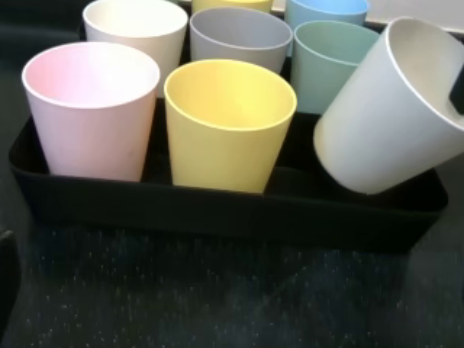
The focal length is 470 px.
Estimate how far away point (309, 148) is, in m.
0.351
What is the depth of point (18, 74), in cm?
43.3
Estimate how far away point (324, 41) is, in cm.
39.7
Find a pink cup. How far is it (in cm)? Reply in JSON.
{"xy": [90, 81], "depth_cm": 29.9}
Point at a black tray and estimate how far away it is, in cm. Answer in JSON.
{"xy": [306, 212], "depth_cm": 27.9}
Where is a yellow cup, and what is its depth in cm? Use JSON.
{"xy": [229, 97], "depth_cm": 31.1}
